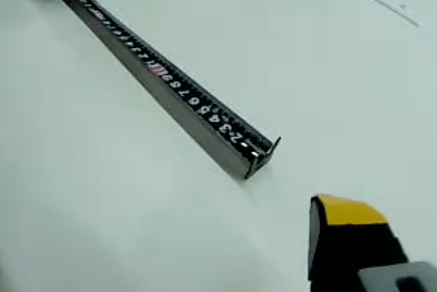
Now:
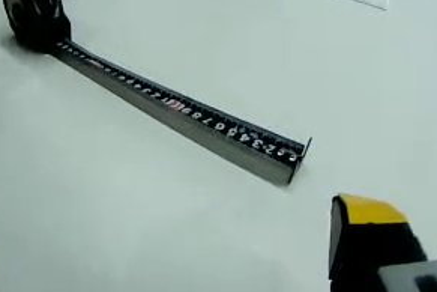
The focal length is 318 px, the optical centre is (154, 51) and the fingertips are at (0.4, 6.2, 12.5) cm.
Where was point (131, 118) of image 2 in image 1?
[118, 76]
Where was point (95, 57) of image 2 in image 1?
[100, 8]
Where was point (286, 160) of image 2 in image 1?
[248, 154]
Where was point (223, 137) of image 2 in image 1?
[194, 114]
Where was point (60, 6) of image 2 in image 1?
out of view
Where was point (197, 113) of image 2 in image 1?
[176, 82]
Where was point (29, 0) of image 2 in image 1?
out of view
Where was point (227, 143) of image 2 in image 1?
[197, 121]
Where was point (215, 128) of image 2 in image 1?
[189, 102]
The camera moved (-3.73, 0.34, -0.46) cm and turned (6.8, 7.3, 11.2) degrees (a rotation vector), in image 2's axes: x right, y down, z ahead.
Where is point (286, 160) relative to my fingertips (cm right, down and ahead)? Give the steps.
Same point in image 1: (248, 154)
Lens distortion: too large to triangulate
Depth by eye ≈ 18.4 cm
Right of the camera ≈ 8.5 cm
Down from the camera ≈ 7.0 cm
From the fingertips = (right, down, depth) - fingertips = (8.5, 7.0, 18.4) - (0.4, 6.2, 12.5) = (8.1, 0.8, 5.9) cm
Would the fingertips close on that exact spot? no
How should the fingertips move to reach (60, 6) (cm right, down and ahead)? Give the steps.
Same point in image 1: out of view, so can't triangulate
Depth by eye ≈ 33.8 cm
Right of the camera ≈ -10.3 cm
Down from the camera ≈ -4.9 cm
From the fingertips = (right, down, depth) - fingertips = (-10.3, -4.9, 33.8) - (0.4, 6.2, 12.5) = (-10.7, -11.1, 21.3) cm
Would the fingertips close on that exact spot? no
